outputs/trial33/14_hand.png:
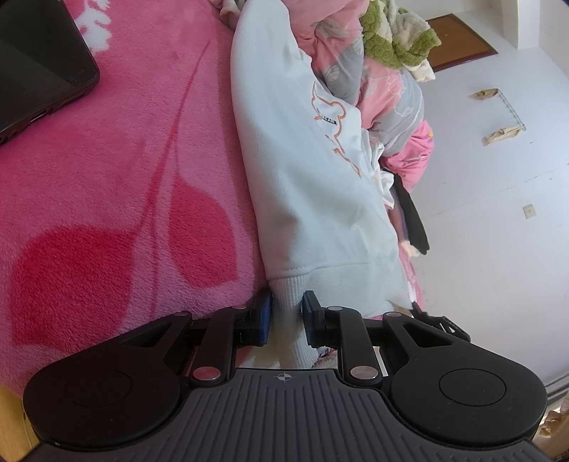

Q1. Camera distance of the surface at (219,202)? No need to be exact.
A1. It's roughly 5 inches from the lens.

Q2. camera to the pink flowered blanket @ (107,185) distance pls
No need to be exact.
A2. 3 inches or so.

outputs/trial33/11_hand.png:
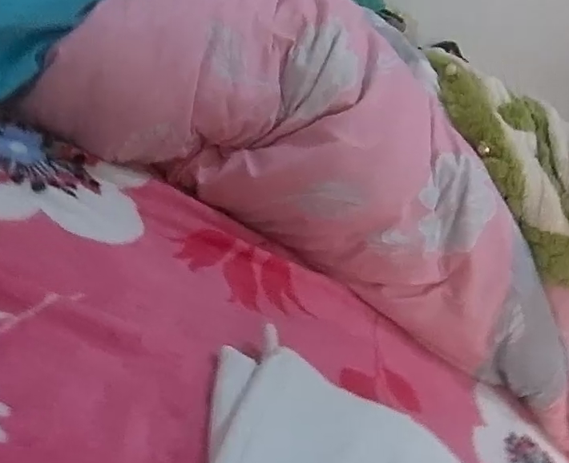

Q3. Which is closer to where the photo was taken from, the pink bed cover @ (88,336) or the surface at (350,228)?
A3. That's the pink bed cover @ (88,336).

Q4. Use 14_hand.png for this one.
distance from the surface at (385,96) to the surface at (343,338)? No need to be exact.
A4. About 29 inches.

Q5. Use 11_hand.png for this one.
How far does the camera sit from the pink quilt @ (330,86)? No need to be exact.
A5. Approximately 21 inches.

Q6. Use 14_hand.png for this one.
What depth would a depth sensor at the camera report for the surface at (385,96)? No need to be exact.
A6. Depth: 25 inches.

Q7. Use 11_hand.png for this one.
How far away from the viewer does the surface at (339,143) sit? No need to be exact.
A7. 21 inches or so.

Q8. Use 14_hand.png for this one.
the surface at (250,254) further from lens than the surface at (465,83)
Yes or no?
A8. no

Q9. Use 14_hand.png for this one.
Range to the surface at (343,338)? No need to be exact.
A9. Somewhere near 3 inches.

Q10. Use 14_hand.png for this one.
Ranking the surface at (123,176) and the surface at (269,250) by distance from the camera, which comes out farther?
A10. The surface at (269,250).

